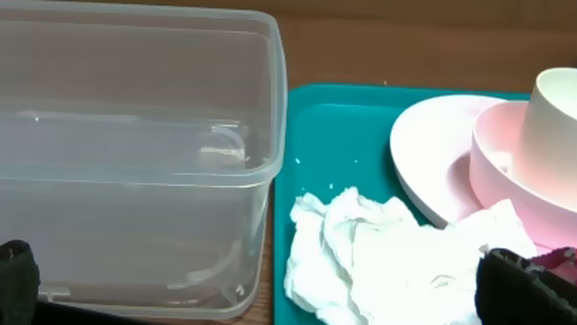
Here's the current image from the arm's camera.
Measured left/right from the fingertips, the teal tray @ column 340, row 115 sits 74 millimeters right.
Straight-line range from the fingertips to the cup: 263 millimeters.
The along-axis distance from the fingertips to the teal tray works out to 300 millimeters.
